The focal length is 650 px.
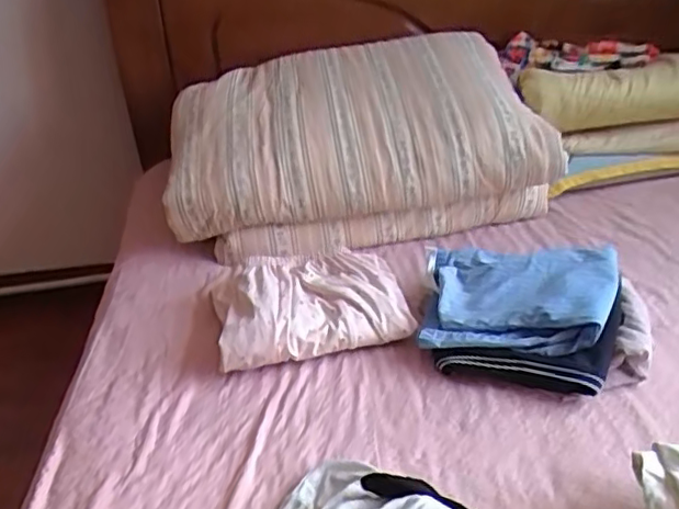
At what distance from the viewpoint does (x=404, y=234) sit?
1.160 m

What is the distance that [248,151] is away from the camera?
1159 mm

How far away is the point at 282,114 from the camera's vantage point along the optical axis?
3.991 ft

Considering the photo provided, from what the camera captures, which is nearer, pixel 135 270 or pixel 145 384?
pixel 145 384

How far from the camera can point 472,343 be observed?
842mm

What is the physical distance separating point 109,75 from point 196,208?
0.665m

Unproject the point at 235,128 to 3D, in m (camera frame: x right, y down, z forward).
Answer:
(-0.196, -0.236, 1.214)

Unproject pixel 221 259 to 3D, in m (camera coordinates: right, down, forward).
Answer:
(-0.220, 0.009, 1.199)

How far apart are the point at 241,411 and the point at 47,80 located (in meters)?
1.253

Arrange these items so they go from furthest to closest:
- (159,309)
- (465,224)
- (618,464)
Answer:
(465,224) → (159,309) → (618,464)

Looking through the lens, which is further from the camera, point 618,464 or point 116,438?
point 116,438

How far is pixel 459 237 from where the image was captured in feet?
3.980

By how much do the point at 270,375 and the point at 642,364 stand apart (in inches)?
18.81

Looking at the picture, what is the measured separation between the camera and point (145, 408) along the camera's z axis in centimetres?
83.8

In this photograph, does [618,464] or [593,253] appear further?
[593,253]

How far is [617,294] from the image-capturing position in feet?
2.823

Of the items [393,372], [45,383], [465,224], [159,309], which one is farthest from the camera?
[45,383]

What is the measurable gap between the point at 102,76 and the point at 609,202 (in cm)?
121.4

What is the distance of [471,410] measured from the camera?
803 millimetres

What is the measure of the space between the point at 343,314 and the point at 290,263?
0.146 m

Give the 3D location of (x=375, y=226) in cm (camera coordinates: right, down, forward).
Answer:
(6.6, -5.1, 117.7)

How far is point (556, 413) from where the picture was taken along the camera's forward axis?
784 mm

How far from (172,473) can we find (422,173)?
2.160ft
